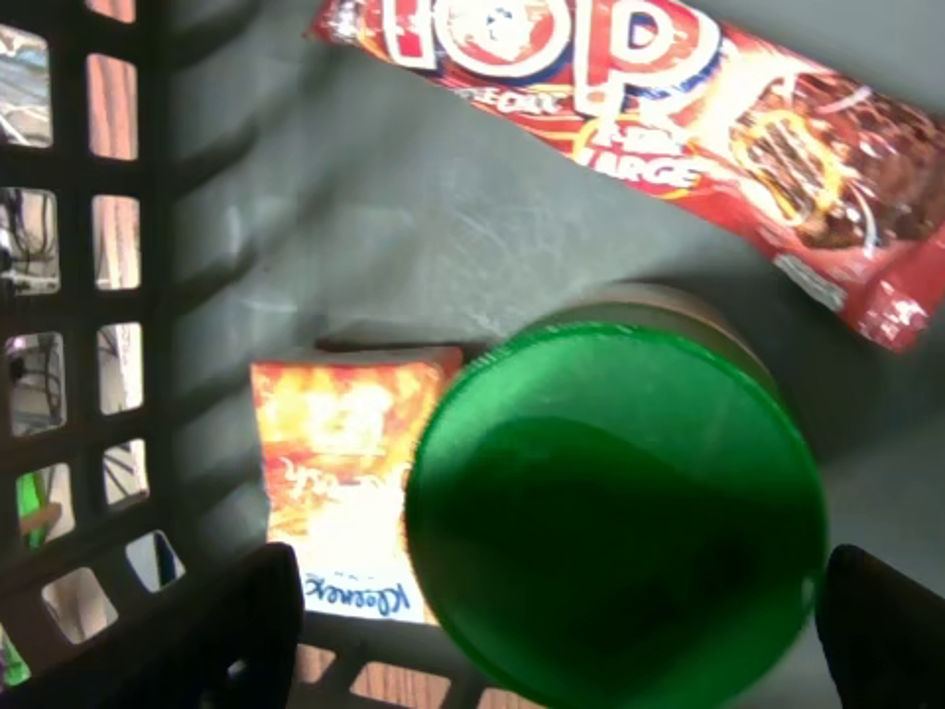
Which side of the frame, right or left, would you cut away to lose the orange packet near (343,469) while keeping the chocolate bar near (707,136)?
1: left
2: right
1
In the unaltered camera image, is the orange packet near (343,469) to the right or left of the gripper?
1: right
2: left
2
Which side of the image has the basket near (38,296) in it, right or left?
1: left
2: right
1
To centre the chocolate bar near (707,136) in a zoomed-in view, which direction should the view window pan, left or right?
1: right
2: left
1
